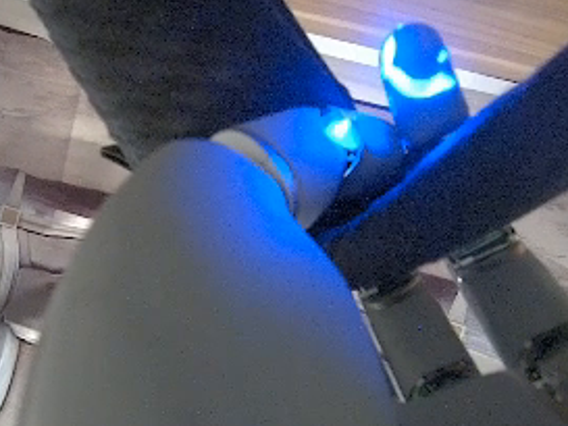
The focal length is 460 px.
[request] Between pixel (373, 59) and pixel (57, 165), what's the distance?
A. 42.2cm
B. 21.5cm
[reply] A
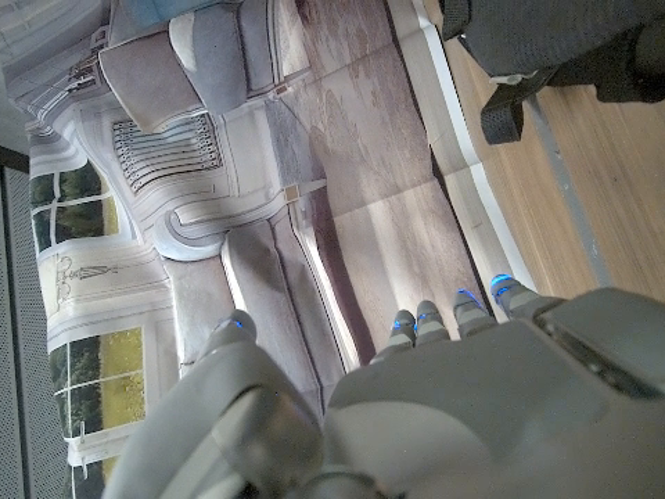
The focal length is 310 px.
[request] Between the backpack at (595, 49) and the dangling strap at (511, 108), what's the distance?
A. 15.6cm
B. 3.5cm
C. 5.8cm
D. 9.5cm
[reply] C
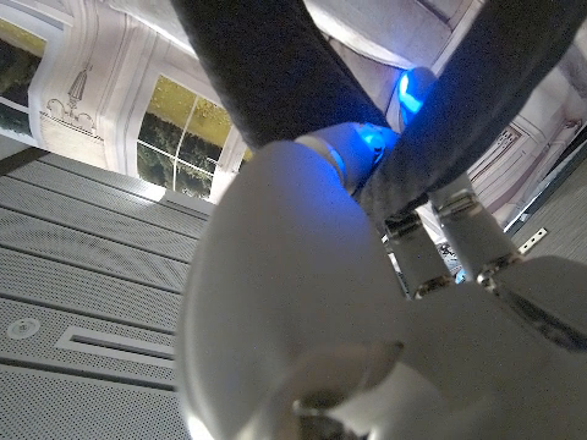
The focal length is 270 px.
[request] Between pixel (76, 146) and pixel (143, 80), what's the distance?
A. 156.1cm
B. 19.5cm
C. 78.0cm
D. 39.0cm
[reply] B
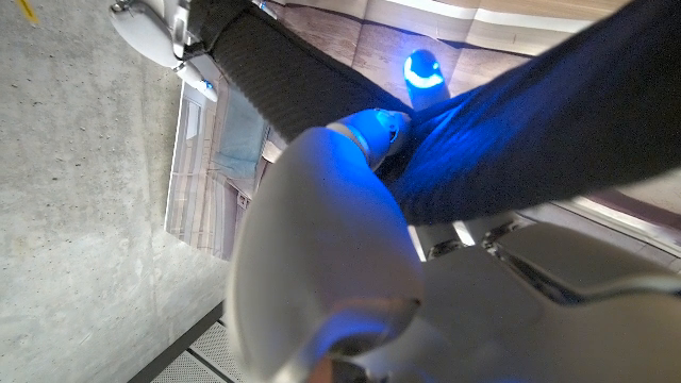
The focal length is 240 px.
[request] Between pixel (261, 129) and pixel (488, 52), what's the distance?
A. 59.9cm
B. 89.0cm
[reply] A
